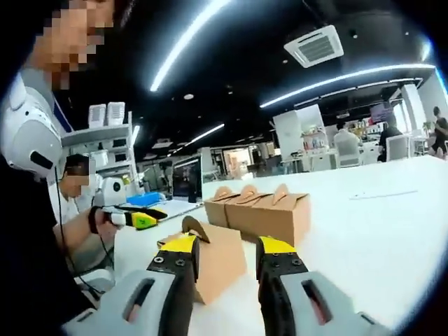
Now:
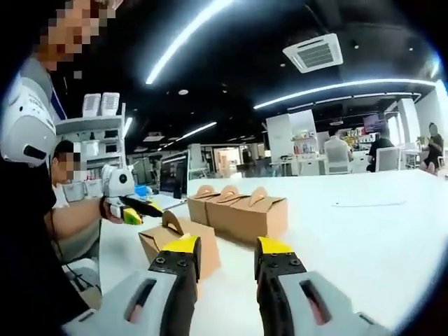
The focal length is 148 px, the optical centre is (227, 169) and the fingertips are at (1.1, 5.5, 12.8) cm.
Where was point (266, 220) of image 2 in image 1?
[292, 219]
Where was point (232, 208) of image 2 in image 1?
[254, 208]
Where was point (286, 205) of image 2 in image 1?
[309, 201]
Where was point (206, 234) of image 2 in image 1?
[230, 238]
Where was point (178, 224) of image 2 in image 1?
[202, 229]
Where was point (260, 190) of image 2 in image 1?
[282, 187]
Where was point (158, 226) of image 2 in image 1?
[177, 232]
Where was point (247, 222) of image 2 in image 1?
[271, 221]
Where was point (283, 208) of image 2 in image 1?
[306, 205]
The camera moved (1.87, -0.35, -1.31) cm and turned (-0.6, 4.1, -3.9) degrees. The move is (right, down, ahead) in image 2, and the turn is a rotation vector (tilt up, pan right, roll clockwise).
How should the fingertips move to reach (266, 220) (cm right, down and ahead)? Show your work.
Same point in image 1: (292, 219)
Lens distortion: too large to triangulate
Estimated depth ≈ 24.8 cm
Right of the camera ≈ 7.0 cm
Down from the camera ≈ 9.3 cm
Offset = (right, down, depth) − fingertips = (7.0, 9.3, 24.8) − (1.1, 5.5, 12.8) = (5.9, 3.8, 12.0) cm
Would the fingertips close on that exact spot? no
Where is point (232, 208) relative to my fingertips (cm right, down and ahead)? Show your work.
Same point in image 1: (254, 208)
Lens distortion: small
Corrected for the turn = (254, 208) rotated by (0.6, -4.1, 3.9) degrees = (241, 207)
Disparity in x = 241 − 232 = 9 px, too small to triangulate
Estimated depth ≈ 30.9 cm
Right of the camera ≈ 1.1 cm
Down from the camera ≈ 8.4 cm
Offset = (right, down, depth) − fingertips = (1.1, 8.4, 30.9) − (1.1, 5.5, 12.8) = (0.0, 2.9, 18.1) cm
Would the fingertips close on that exact spot? no
